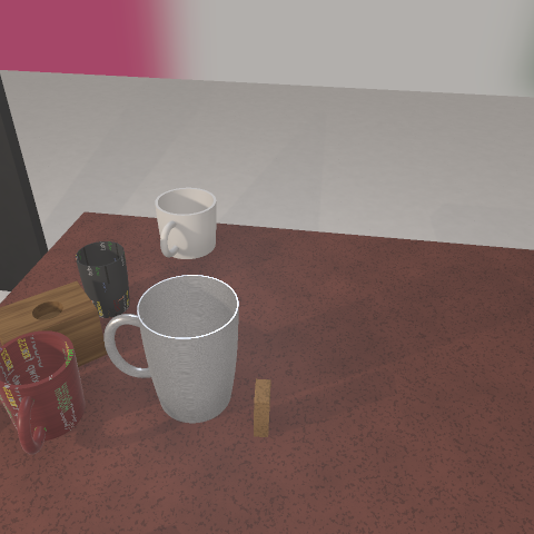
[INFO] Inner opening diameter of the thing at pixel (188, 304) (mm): 89
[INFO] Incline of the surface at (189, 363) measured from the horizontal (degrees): 88
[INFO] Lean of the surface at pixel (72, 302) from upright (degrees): 90
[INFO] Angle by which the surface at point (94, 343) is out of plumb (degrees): 0
